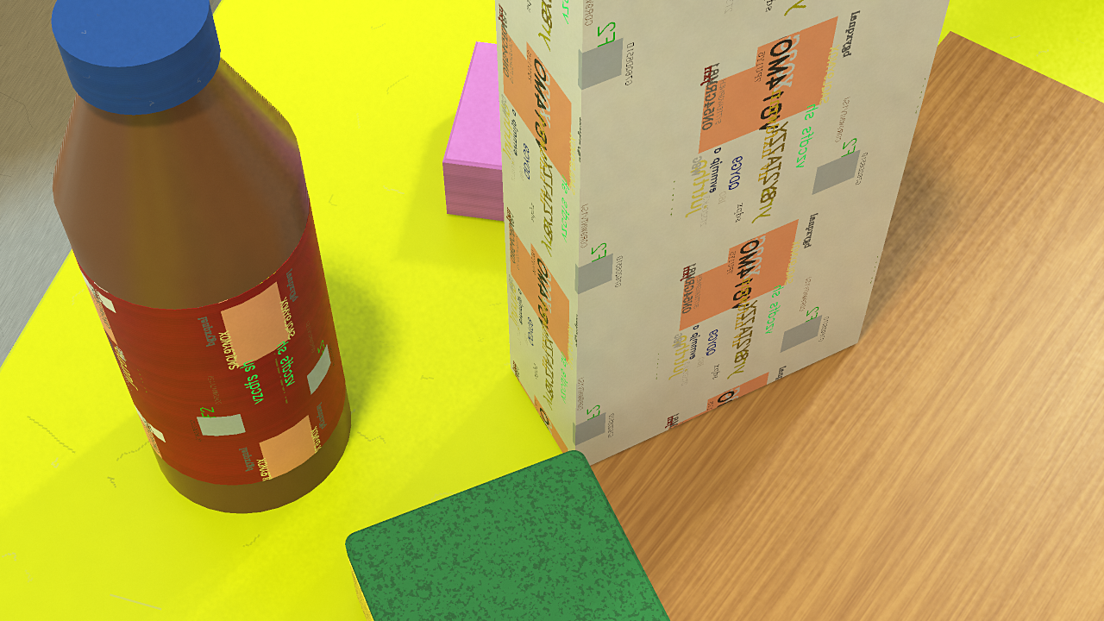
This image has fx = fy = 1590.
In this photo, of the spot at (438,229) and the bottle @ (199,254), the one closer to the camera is the bottle @ (199,254).
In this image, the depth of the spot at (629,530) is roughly 41 cm.
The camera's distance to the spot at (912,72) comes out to 35 cm.
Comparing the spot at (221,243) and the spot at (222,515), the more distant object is the spot at (222,515).
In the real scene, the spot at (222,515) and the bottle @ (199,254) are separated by 11 cm, point to point.
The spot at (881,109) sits 36 cm from the camera.
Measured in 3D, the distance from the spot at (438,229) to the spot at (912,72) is 16 cm.
